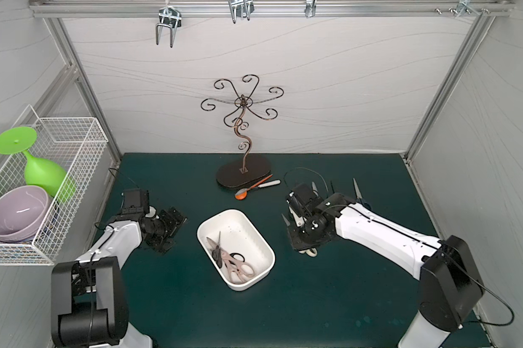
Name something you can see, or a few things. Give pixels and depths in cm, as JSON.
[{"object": "blue handled scissors", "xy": [358, 194], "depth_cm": 111.5}, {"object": "bronze jewelry tree stand", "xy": [248, 171], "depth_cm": 116.5}, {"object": "green plastic goblet", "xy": [50, 175], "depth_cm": 64.2}, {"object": "lilac bowl", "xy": [17, 212], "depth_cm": 62.8}, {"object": "orange spoon", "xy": [240, 194], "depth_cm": 111.3}, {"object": "white wire basket", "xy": [21, 203], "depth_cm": 62.4}]
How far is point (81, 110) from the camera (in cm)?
102.2
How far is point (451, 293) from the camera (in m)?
0.46
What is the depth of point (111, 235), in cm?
58.9
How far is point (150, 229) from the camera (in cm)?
73.7
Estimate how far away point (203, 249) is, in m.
0.91
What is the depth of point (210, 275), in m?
0.89
